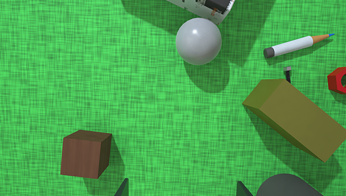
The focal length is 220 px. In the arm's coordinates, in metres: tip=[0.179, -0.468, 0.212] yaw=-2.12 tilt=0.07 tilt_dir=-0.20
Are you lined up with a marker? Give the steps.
Marker: pixel (293, 45)
Going straight down, the gripper lands at: (179, 132)
Offset right in the picture ≈ 0.144 m
Offset up in the picture ≈ 0.122 m
Picture right, in the arm's axes = (cos(yaw), sin(yaw)) = (cos(-2.12), sin(-2.12)) = (-0.522, -0.853)
Picture up, in the arm's axes = (-sin(yaw), cos(yaw)) = (0.853, -0.522)
Move = offset right * picture right + offset up * picture up = 0.144 * (-0.522, -0.853) + 0.122 * (0.853, -0.522) = (0.029, -0.187) m
New position = tip + move = (0.179, -0.468) + (0.029, -0.187) = (0.208, -0.655) m
Distance to move = sqrt(0.029^2 + (-0.187)^2) = 0.189 m
Lined up (within 0.02 m)? 0.189 >= 0.02, so no
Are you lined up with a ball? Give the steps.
Ball: pixel (198, 41)
Going straight down, the gripper lands at: (179, 132)
Offset right in the picture ≈ 0.017 m
Offset up in the picture ≈ 0.116 m
Picture right, in the arm's axes = (cos(yaw), sin(yaw)) = (cos(-2.12), sin(-2.12)) = (-0.522, -0.853)
Picture up, in the arm's axes = (-sin(yaw), cos(yaw)) = (0.853, -0.522)
Move = offset right * picture right + offset up * picture up = 0.017 * (-0.522, -0.853) + 0.116 * (0.853, -0.522) = (0.090, -0.075) m
New position = tip + move = (0.179, -0.468) + (0.090, -0.075) = (0.269, -0.543) m
Distance to move = sqrt(0.090^2 + (-0.075)^2) = 0.117 m
Lined up (within 0.02 m)? 0.117 >= 0.02, so no
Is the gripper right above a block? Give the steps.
Block: pixel (296, 118)
Going straight down, the gripper lands at: (179, 132)
Offset right in the picture ≈ 0.125 m
Offset up in the picture ≈ 0.035 m
Picture right, in the arm's axes = (cos(yaw), sin(yaw)) = (cos(-2.12), sin(-2.12)) = (-0.522, -0.853)
Picture up, in the arm's axes = (-sin(yaw), cos(yaw)) = (0.853, -0.522)
Move = offset right * picture right + offset up * picture up = 0.125 * (-0.522, -0.853) + 0.035 * (0.853, -0.522) = (-0.035, -0.125) m
New position = tip + move = (0.179, -0.468) + (-0.035, -0.125) = (0.144, -0.593) m
Distance to move = sqrt((-0.035)^2 + (-0.125)^2) = 0.130 m
Lined up (within 0.02 m)? 0.130 >= 0.02, so no
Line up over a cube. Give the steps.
Cube: pixel (85, 154)
Going straight down, the gripper lands at: (179, 132)
Offset right in the picture ≈ -0.113 m
Offset up in the picture ≈ -0.020 m
Picture right, in the arm's axes = (cos(yaw), sin(yaw)) = (cos(-2.12), sin(-2.12)) = (-0.522, -0.853)
Picture up, in the arm's axes = (-sin(yaw), cos(yaw)) = (0.853, -0.522)
Move = offset right * picture right + offset up * picture up = -0.113 * (-0.522, -0.853) + (-0.020) * (0.853, -0.522) = (0.042, 0.107) m
New position = tip + move = (0.179, -0.468) + (0.042, 0.107) = (0.221, -0.361) m
Distance to move = sqrt(0.042^2 + 0.107^2) = 0.115 m
Lined up before moving (within 0.02 m)? 0.115 >= 0.02, so no
